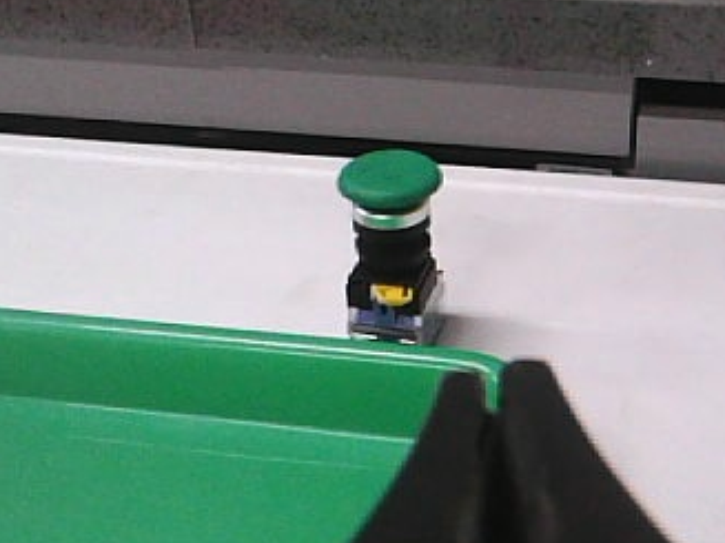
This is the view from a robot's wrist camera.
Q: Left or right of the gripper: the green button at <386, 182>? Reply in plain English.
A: To grasp the green button at <386, 182>, the jaws have to slide left.
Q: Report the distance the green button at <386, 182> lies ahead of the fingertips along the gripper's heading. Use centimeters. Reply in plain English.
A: Projected onto the approach axis, the distance from the fingertips to the green button at <386, 182> comes to 26.5 centimeters.
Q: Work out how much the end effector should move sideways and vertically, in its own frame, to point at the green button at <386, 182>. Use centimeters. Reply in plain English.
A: Aligning the claw with the green button at <386, 182> in the gripper's frame takes 4.0 centimeters to the left and 7.7 centimeters down.
